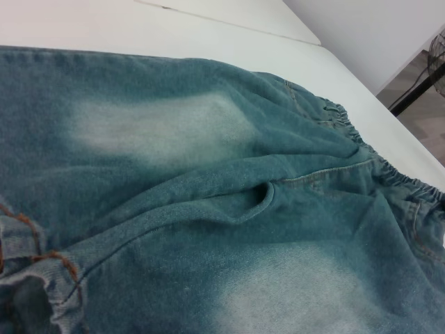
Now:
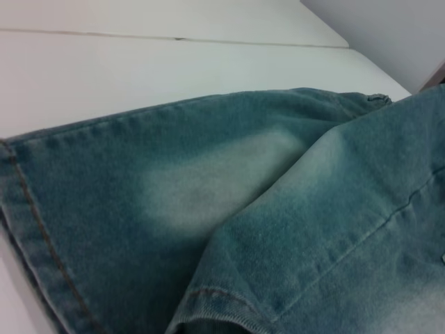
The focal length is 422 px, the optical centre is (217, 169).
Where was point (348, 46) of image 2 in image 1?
[319, 44]
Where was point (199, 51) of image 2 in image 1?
[183, 21]
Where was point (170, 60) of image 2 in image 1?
[156, 23]
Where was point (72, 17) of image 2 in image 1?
out of view
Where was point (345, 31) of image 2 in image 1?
[319, 31]
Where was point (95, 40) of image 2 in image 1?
out of view
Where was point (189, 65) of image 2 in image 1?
[173, 30]
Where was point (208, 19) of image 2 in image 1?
out of view
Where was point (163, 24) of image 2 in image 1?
out of view
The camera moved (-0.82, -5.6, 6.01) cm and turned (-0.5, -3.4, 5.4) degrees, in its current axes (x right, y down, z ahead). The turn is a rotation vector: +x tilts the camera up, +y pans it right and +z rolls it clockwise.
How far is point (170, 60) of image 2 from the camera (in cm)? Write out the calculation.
Same point in image 1: (156, 23)
Lens distortion: small
With the camera's turn undone = (156, 23) rotated by (0.5, 3.4, -5.4) degrees = (168, 25)
Disparity in y = 25 − 60 = -35 px
Pixels from centre = 25 − 169 = -144 px
Depth = (focal length × move down − pixels from centre × move ahead) ÷ disparity = (422 × (-5.6) − (-144) × 6.01) ÷ (-35) = (-2363.2 − (-865.44)) ÷ (-35) = -1497.76 ÷ (-35) = 42.8 cm
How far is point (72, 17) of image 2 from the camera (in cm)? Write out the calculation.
Same point in image 1: out of view, so can't triangulate
Depth by eye ≈ 40.6 cm
